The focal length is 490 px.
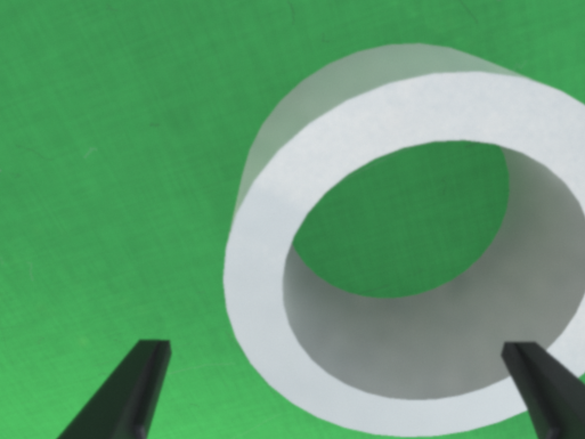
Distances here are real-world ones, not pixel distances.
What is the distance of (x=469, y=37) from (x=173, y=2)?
3.37 inches

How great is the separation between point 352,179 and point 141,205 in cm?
7.1

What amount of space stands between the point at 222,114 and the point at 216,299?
0.07m

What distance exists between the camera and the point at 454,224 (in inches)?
6.62

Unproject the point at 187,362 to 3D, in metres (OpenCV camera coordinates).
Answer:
(-0.041, 0.056, 0.194)

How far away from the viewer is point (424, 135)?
0.10 metres

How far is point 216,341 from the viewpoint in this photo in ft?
0.62

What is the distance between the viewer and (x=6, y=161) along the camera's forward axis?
0.511ft

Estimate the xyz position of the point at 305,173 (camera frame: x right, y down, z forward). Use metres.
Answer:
(0.003, -0.010, 0.108)

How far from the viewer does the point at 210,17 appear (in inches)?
5.40

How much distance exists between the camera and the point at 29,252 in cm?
17.1

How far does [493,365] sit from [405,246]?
0.05 meters

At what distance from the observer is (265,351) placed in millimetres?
130

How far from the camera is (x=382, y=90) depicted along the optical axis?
3.92 inches

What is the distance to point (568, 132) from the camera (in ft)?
0.34

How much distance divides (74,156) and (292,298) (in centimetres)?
8.3

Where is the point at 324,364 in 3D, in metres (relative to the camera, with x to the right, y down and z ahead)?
(0.009, 0.040, 0.136)
